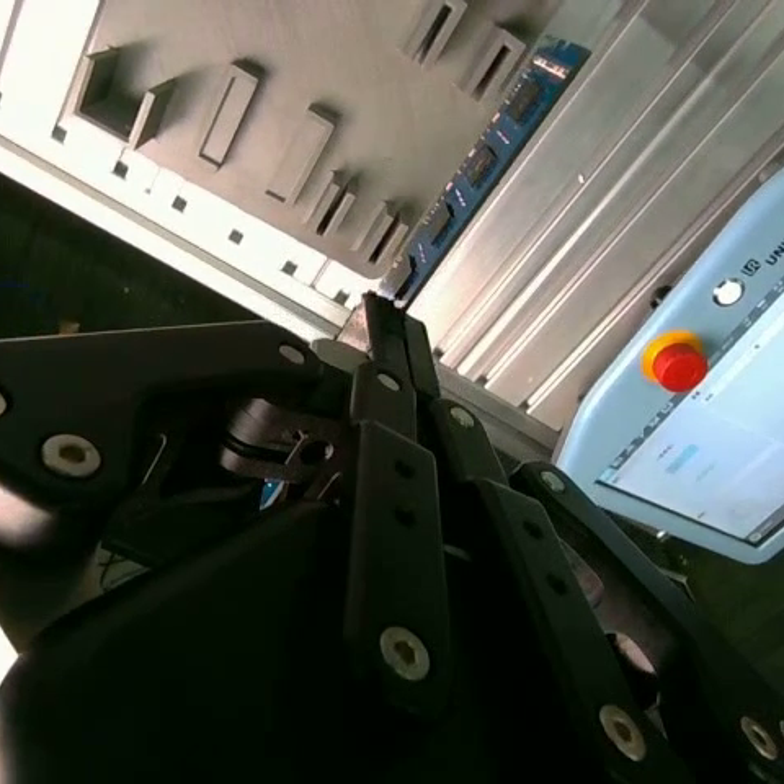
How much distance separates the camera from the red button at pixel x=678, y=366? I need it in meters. 0.382 m
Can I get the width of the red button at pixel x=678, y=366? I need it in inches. 1.1 in
